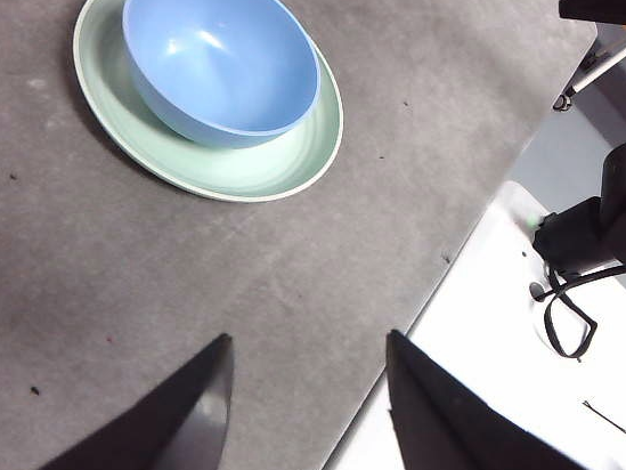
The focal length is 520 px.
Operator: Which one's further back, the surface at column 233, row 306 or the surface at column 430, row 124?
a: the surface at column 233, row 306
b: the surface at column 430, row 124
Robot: b: the surface at column 430, row 124
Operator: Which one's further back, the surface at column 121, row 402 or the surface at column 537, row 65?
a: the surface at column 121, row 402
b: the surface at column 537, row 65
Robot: b: the surface at column 537, row 65
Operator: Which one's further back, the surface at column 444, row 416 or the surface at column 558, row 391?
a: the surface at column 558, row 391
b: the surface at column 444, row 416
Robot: a: the surface at column 558, row 391
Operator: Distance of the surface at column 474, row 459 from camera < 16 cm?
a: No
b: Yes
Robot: b: Yes
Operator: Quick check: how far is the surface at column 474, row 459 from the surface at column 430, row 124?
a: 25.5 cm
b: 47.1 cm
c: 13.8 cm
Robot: b: 47.1 cm
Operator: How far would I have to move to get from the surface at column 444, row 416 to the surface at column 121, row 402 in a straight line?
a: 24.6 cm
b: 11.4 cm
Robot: a: 24.6 cm
